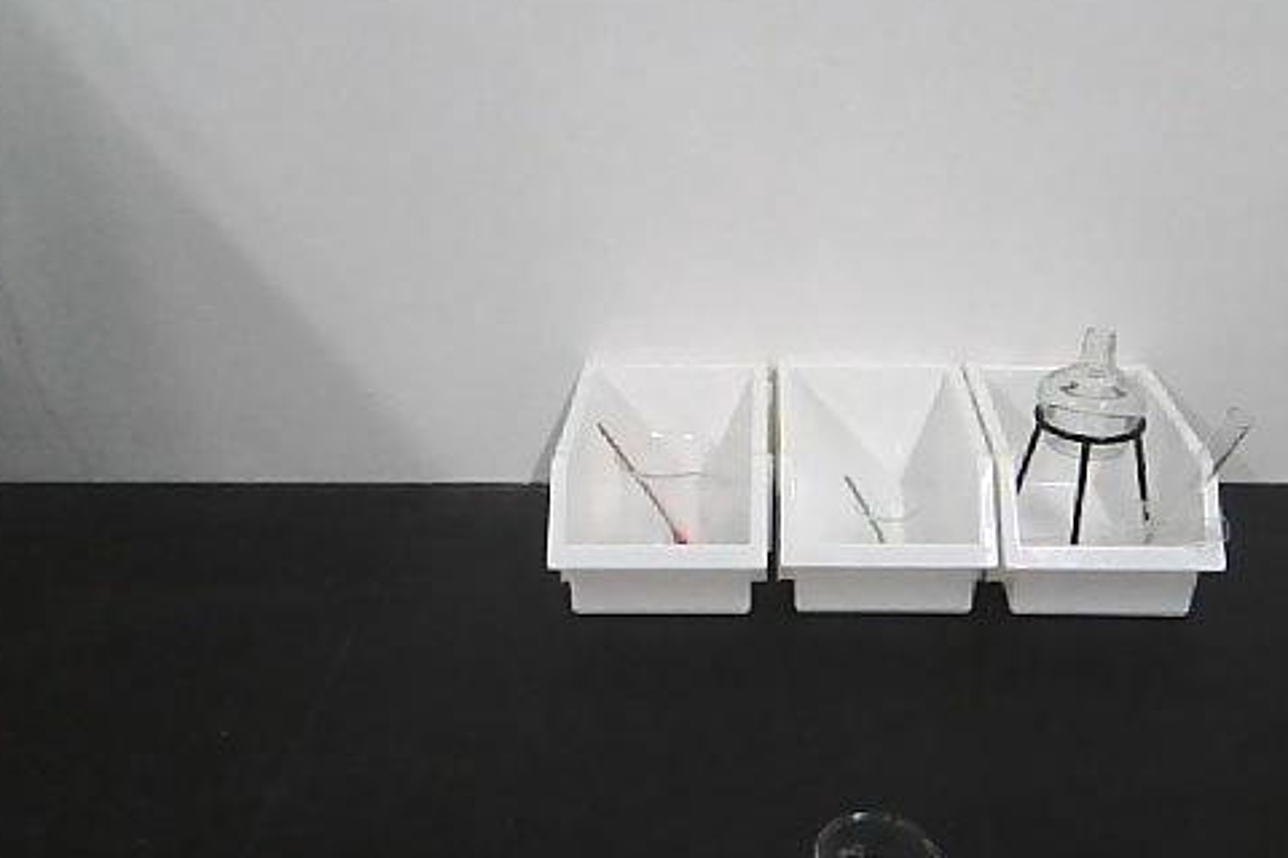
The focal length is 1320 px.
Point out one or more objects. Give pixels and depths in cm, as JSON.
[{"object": "small glass beaker in bin", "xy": [666, 457], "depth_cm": 111.7}, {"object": "black wire tripod stand", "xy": [1125, 435], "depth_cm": 104.7}]
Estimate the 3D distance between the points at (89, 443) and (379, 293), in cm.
30.3
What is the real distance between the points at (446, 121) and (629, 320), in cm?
21.0
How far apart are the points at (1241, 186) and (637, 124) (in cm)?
48.2
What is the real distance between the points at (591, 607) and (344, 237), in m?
0.37
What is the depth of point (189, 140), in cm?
103.8
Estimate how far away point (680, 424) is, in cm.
111.6
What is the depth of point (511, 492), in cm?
113.8
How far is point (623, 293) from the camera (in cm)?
108.1
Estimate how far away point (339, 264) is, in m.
1.07
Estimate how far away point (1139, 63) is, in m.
1.01
